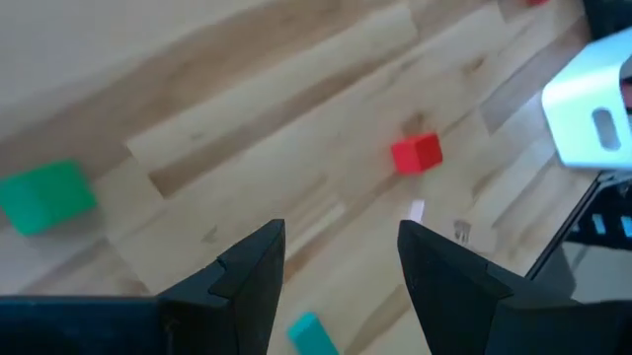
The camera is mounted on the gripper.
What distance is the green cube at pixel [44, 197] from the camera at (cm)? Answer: 16.9
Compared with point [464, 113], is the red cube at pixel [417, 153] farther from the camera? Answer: No.
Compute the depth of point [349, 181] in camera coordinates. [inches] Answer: 11.0
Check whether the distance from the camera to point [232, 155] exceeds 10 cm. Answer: Yes.
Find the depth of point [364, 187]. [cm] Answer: 28.8
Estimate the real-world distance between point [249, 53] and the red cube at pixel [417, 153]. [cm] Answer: 16.0
